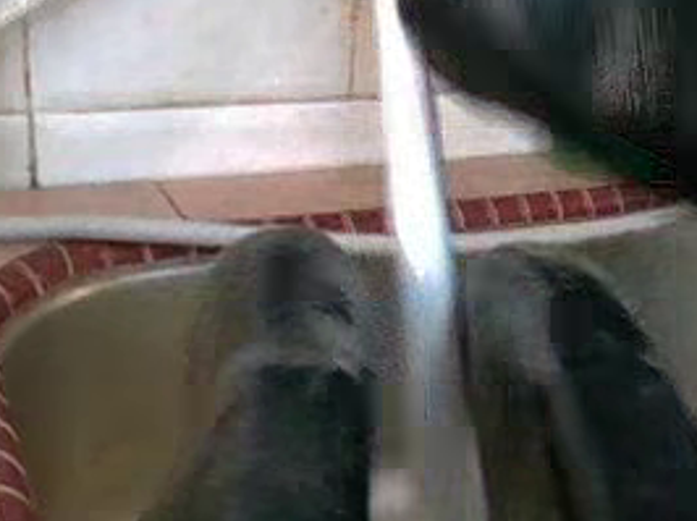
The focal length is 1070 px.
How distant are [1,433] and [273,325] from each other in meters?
0.240

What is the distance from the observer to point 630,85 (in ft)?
0.319

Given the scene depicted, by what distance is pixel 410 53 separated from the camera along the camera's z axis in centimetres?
11.0

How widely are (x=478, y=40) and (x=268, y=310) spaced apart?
0.114 feet

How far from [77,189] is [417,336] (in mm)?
404

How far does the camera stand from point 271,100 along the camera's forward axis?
0.522m

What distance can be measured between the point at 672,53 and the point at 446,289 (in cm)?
3.2

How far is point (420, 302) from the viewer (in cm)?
10.8

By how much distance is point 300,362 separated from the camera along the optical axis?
79 millimetres

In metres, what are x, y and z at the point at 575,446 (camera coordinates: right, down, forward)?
(0.015, 0.012, 0.070)

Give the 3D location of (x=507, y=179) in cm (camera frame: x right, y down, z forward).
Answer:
(8.4, -4.3, 55.6)

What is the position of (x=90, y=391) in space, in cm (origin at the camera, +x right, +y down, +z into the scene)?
(-10.4, 5.3, 42.2)

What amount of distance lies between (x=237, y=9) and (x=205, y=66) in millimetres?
31

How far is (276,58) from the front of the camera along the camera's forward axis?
0.516 metres

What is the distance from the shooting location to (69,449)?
16.22 inches

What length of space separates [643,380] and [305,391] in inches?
1.05

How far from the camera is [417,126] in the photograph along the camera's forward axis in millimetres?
113

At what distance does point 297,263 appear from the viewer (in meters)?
0.100
